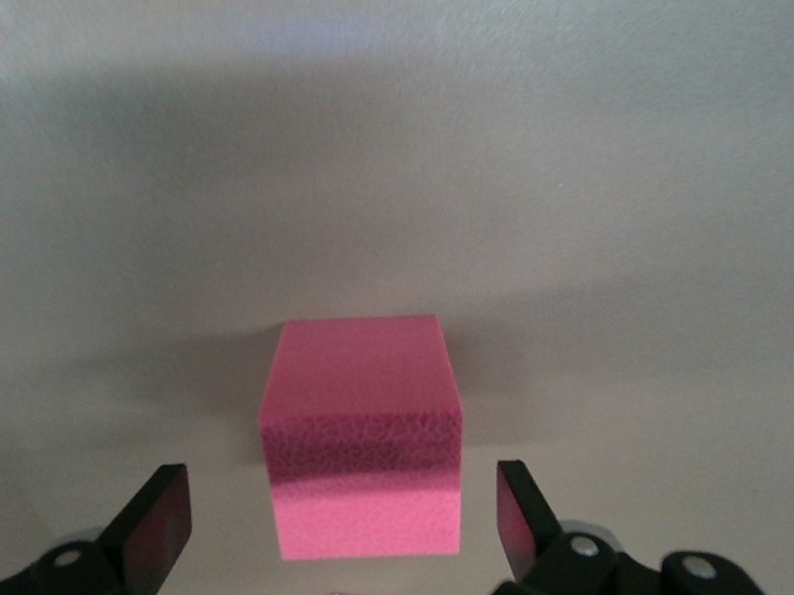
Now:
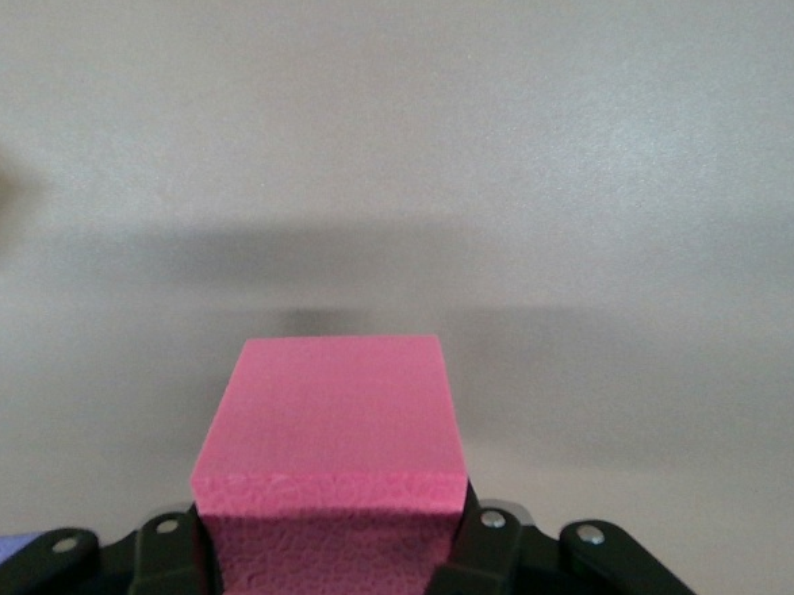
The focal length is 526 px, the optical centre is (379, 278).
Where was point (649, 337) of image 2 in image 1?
[461, 44]
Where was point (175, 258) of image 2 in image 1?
out of view
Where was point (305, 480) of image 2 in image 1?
moved
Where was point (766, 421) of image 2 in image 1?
[625, 157]
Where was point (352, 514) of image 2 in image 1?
moved
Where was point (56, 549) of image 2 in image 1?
on the gripper
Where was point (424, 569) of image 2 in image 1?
moved
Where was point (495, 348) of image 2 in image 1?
[237, 88]
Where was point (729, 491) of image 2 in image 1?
[579, 259]
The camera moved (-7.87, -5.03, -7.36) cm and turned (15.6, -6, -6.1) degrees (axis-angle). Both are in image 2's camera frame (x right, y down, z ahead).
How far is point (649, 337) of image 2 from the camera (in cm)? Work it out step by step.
In image 1: (461, 44)
Lens distortion: small
Corrected for the turn = (461, 44) rotated by (-15.6, 6, 6.1) degrees = (526, 209)
Parallax in y = 209 - 337 = -128 px
Pixels from centre = 209 - 278 = -69 px
Depth = (focal length * move down - pixels from centre * move ahead) / parallax = (526 * (-5.03) - (-69) * (-7.36)) / (-128) = (-2645.78 - 507.84) / (-128) = -3153.62 / (-128) = 24.6 cm
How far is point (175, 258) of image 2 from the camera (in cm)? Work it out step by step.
In image 1: out of view, so can't triangulate
Depth: about 26.6 cm
